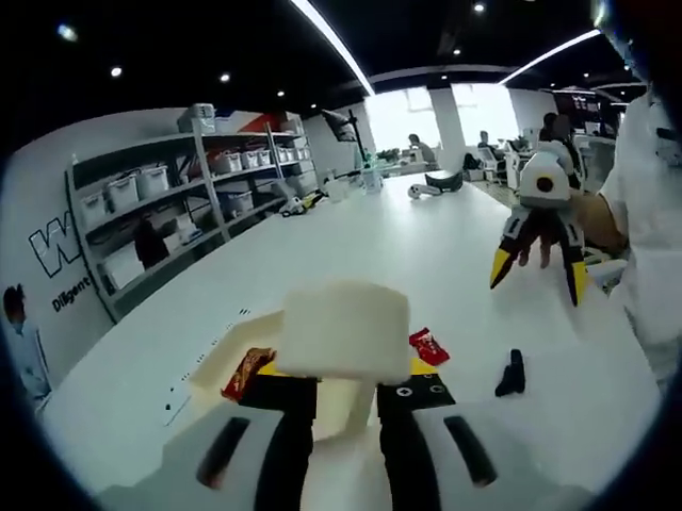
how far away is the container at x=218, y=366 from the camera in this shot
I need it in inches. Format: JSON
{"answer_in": 8.9}
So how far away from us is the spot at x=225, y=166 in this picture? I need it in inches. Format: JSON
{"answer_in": 92.7}
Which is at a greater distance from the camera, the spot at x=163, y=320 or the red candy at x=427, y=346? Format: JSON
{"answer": "spot at x=163, y=320"}
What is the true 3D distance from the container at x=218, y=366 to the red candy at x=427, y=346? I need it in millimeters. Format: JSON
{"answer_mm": 248}
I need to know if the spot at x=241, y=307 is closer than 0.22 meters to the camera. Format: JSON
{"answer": false}
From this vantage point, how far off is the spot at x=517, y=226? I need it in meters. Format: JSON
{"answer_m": 0.233}
